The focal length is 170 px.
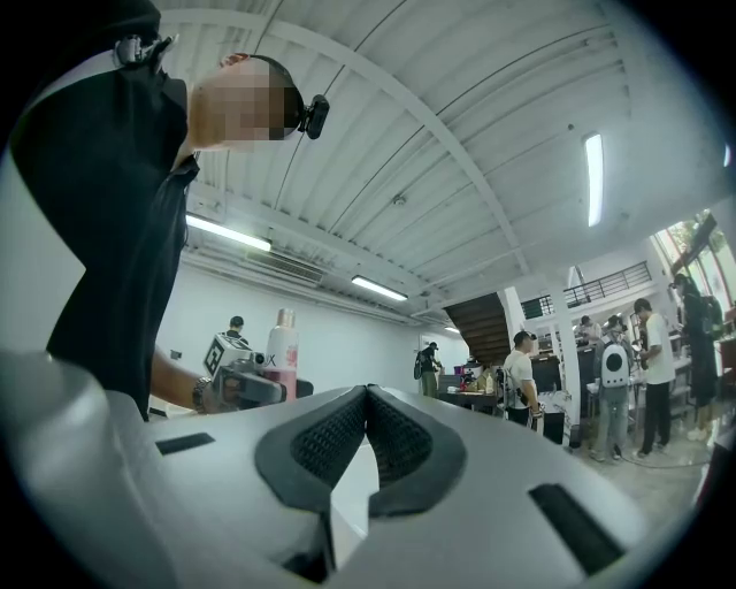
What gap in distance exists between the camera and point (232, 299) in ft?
8.696

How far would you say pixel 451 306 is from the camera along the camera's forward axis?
155.43 inches

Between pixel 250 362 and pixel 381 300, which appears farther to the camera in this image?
pixel 381 300

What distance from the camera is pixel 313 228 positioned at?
2069mm

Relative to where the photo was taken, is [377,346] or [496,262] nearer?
[496,262]

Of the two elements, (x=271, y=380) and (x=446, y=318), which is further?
(x=446, y=318)

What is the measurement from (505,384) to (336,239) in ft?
8.823

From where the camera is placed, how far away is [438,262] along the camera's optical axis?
8.788ft

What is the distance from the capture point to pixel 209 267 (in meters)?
2.357

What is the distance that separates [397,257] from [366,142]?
170.0 centimetres

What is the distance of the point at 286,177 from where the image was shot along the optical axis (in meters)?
1.443

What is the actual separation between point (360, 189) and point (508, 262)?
2.677 metres

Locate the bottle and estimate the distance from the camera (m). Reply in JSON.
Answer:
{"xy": [283, 352], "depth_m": 0.229}

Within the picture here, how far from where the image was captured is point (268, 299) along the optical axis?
301.3cm

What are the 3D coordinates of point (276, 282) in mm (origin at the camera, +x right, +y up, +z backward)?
(-1567, 256, -2801)

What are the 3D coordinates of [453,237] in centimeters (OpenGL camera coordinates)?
(117.0, 80.6, -212.7)

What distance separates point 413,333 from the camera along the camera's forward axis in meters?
4.835

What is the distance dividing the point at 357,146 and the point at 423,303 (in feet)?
11.446
